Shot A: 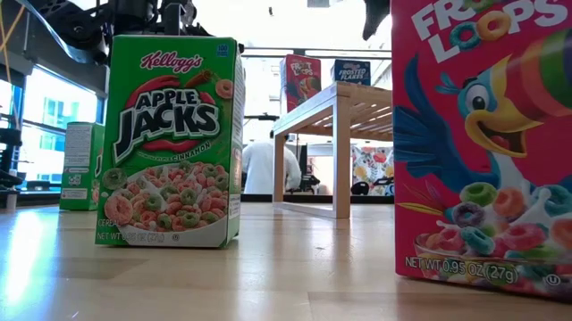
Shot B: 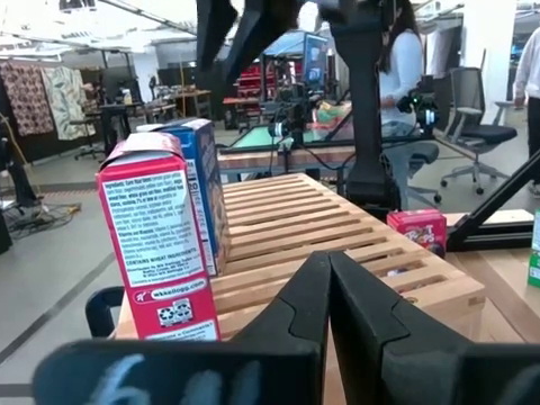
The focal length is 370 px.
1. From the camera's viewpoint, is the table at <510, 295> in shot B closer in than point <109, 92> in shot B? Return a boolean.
True
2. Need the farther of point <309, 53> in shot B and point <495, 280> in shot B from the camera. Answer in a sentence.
Point <309, 53> in shot B is deeper.
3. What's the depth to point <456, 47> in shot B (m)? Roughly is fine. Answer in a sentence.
The depth is 4.5 m.
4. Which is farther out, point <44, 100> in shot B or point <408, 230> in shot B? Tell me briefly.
Point <44, 100> in shot B, by depth.
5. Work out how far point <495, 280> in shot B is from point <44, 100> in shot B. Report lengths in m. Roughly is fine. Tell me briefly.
About 5.6 m apart.
